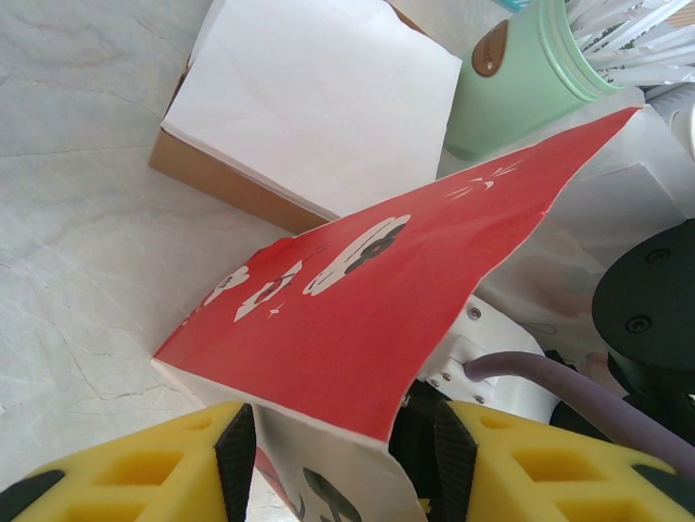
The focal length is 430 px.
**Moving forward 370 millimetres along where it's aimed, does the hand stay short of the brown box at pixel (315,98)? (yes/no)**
no

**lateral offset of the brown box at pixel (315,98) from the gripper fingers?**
Just about 19 millimetres left.

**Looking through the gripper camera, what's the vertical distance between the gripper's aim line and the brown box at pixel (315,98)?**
44 millimetres up in the tool frame.

